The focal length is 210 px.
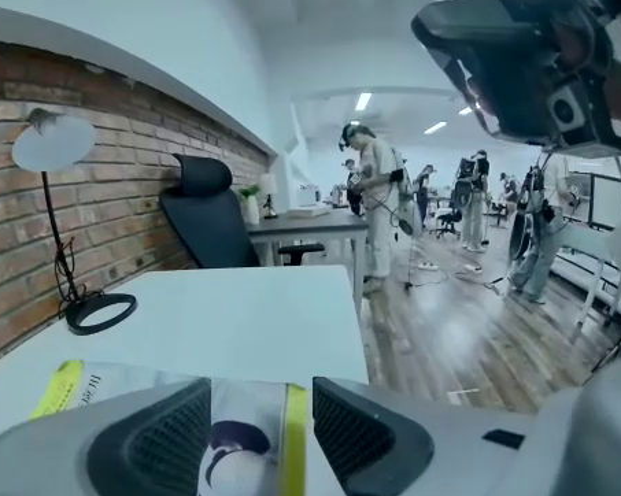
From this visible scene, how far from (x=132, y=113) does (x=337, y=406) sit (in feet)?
3.09

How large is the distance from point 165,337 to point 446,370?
4.307 ft

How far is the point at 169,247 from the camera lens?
69.0cm

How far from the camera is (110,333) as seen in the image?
0.22m

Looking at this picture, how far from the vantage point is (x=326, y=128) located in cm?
454.8

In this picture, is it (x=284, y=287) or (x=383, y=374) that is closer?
(x=284, y=287)

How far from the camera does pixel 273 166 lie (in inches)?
94.68

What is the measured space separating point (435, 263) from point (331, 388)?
301.2 cm

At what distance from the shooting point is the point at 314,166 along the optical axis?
4.81 meters

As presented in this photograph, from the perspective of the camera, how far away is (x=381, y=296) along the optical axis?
1806mm

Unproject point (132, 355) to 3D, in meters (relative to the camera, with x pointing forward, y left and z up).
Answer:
(0.186, 0.233, -0.139)

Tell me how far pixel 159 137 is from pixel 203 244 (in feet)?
1.60

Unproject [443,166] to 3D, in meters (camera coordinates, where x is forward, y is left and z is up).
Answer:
(4.347, -2.963, 1.839)

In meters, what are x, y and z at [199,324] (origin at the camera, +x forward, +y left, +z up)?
(0.269, 0.166, -0.114)

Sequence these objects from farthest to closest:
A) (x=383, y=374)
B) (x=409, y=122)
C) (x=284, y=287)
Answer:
(x=409, y=122) > (x=383, y=374) > (x=284, y=287)

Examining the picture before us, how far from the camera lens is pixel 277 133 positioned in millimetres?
2311

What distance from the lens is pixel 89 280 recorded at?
13.65 inches

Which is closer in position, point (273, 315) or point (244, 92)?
point (273, 315)

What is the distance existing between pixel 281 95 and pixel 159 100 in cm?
196.5

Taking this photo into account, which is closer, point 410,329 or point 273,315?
point 273,315

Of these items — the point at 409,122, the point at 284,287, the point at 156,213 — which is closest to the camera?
the point at 284,287

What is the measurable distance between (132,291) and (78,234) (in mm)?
214

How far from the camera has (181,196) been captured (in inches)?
26.50
